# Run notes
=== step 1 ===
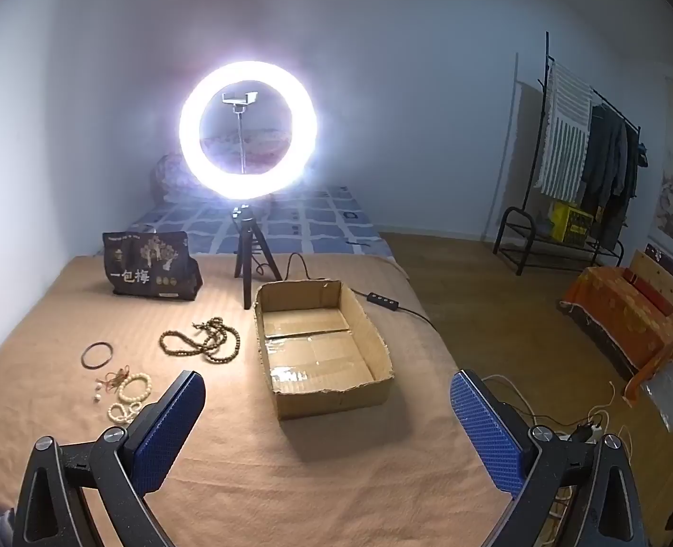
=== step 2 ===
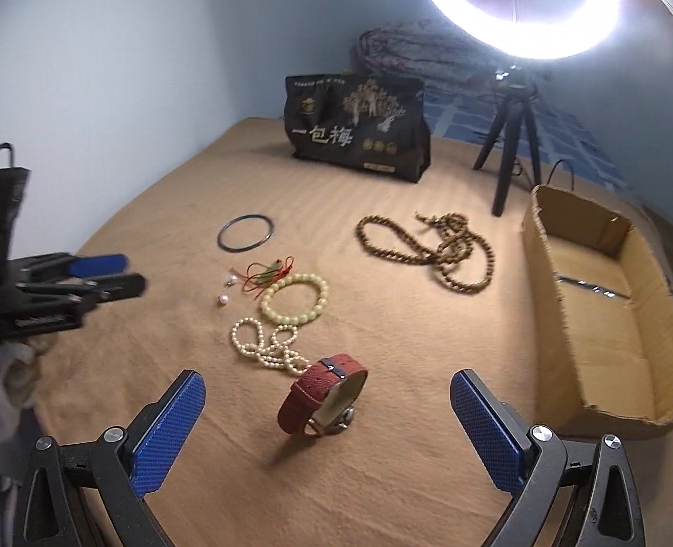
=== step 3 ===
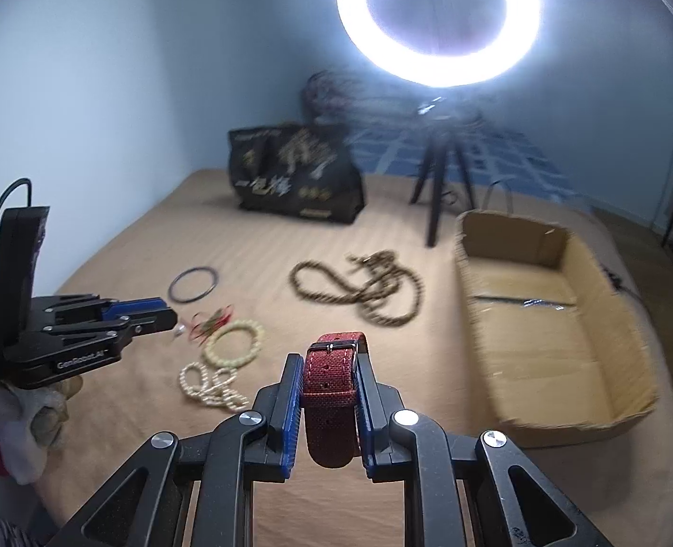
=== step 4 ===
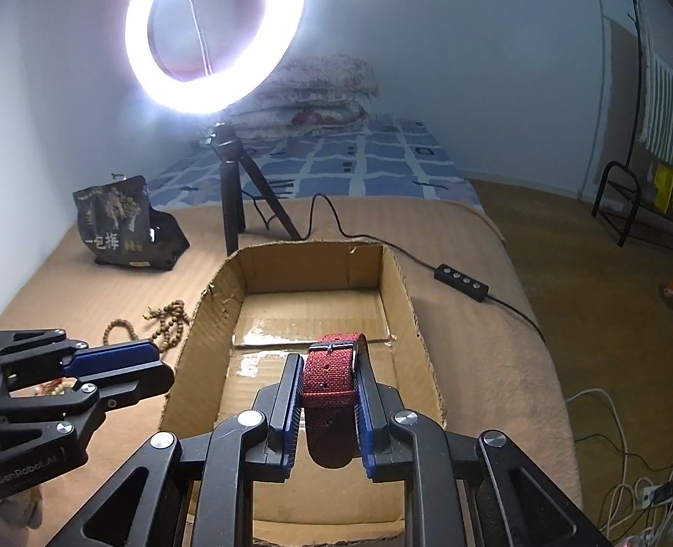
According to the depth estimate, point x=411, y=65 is 45.7 inches from the camera.
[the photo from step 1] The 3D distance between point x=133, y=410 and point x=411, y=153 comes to 74.4 inches.
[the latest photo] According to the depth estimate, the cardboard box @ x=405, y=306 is 9.2 inches from the camera.
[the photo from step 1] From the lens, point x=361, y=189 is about 71.7 inches away.
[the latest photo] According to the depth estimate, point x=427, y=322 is 11.5 inches from the camera.
